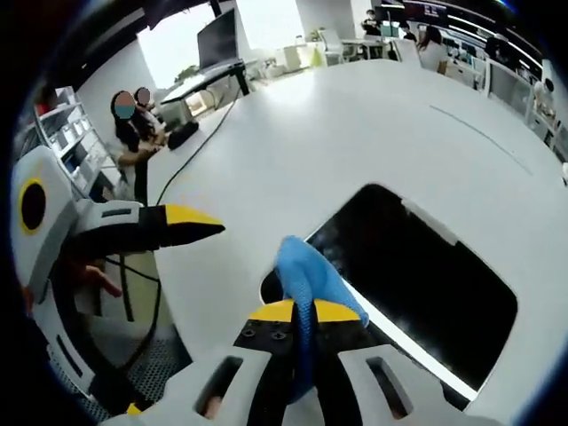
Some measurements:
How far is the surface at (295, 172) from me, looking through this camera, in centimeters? About 22.2 centimeters
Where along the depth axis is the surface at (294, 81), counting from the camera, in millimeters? About 476 millimeters
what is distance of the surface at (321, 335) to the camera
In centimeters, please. About 6.9 centimeters
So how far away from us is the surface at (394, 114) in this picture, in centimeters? About 26.9 centimeters
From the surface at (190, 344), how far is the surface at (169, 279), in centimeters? About 8.1 centimeters
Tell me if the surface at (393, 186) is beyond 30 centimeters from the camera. No
